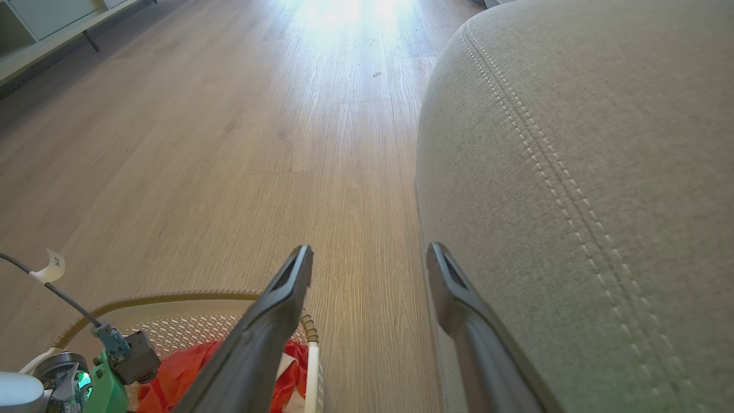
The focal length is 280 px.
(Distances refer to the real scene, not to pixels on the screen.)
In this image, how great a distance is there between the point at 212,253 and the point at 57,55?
70.90 inches

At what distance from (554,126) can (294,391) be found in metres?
0.360

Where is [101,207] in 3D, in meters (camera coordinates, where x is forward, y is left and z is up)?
(0.651, 0.626, -0.003)

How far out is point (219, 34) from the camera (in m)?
1.374

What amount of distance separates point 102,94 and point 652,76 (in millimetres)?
1530

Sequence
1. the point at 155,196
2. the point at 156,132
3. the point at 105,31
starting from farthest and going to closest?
1. the point at 105,31
2. the point at 156,132
3. the point at 155,196

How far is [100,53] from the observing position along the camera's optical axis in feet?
4.548

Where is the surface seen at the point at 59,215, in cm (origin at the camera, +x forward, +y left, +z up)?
(64.8, 73.5, -2.4)

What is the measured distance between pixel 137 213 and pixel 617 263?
0.804m

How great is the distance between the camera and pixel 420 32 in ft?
3.802

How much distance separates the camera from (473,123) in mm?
228

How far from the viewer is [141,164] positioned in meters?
0.742

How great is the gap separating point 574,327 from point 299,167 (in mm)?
630

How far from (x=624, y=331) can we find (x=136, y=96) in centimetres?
138.9

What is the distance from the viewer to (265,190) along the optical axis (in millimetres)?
640

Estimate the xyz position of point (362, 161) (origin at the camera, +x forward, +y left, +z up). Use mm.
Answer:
(678, 10, 106)

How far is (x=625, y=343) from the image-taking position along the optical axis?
0.339ft

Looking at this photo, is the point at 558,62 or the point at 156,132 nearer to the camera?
the point at 558,62

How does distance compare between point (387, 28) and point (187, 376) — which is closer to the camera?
point (187, 376)

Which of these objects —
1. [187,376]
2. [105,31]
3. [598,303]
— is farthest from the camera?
[105,31]

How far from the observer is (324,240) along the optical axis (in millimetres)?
543

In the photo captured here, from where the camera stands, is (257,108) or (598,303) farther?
(257,108)

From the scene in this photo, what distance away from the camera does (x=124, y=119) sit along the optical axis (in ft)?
2.992
